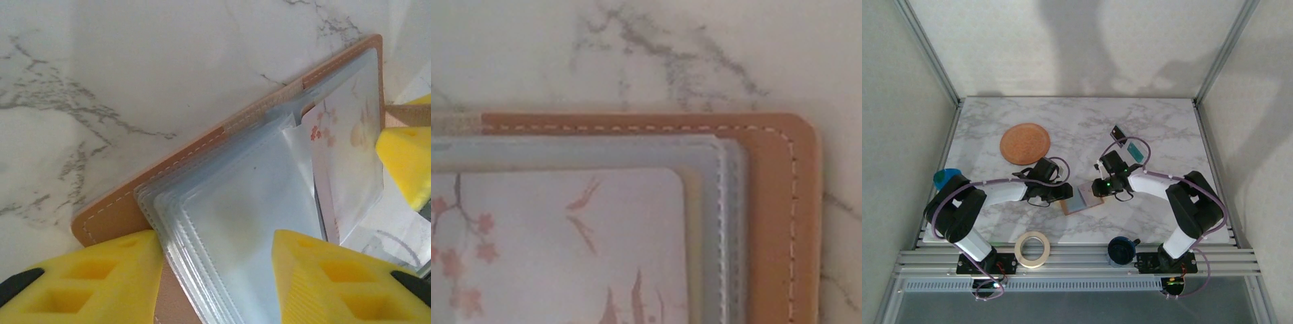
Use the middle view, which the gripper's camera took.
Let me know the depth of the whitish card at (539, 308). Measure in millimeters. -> 102 mm
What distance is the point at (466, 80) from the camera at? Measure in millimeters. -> 120 mm
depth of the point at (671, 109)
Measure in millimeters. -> 101 mm
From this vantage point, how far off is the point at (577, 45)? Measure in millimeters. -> 109 mm
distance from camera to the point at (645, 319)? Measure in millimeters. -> 95 mm
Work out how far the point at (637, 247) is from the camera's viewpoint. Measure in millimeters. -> 95 mm
